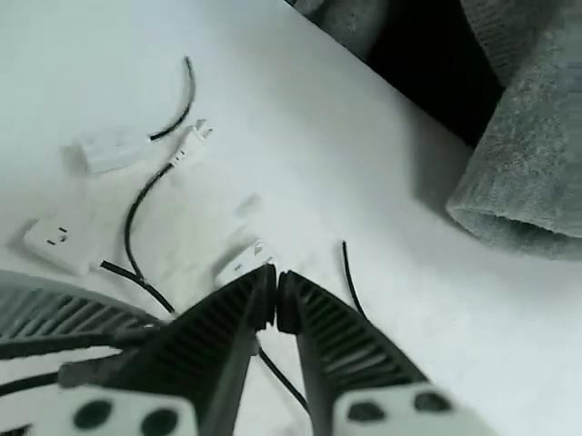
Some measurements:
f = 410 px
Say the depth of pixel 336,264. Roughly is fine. It's 35 cm away.
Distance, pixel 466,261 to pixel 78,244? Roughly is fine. It's about 32 cm.
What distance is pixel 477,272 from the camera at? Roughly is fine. Maybe 37 cm.
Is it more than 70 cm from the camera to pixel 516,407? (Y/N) N
